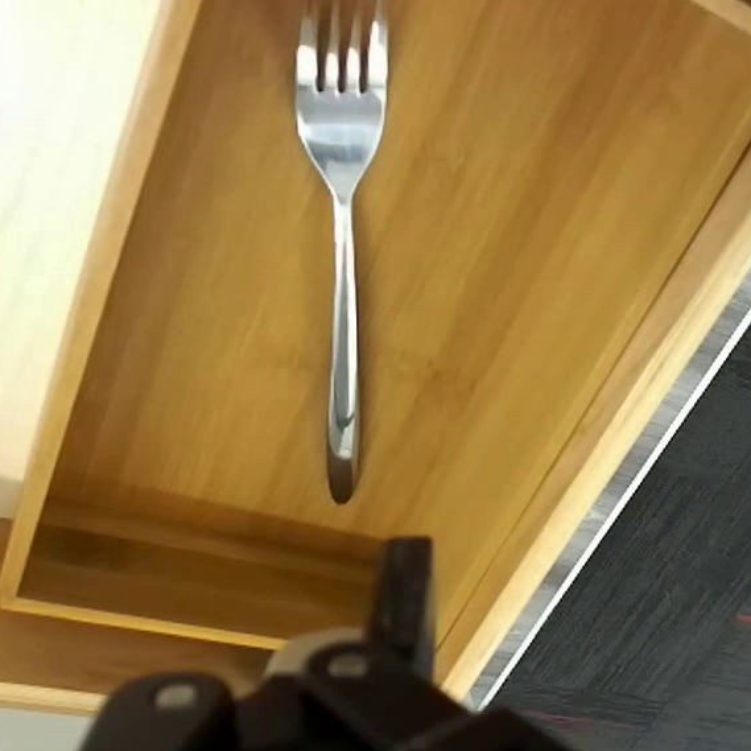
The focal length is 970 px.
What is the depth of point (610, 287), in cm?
32.0
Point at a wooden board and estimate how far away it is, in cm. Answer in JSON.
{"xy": [577, 108], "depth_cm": 31.8}
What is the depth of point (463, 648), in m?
0.361
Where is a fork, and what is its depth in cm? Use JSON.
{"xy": [342, 86], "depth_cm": 29.4}
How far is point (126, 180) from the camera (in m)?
0.243
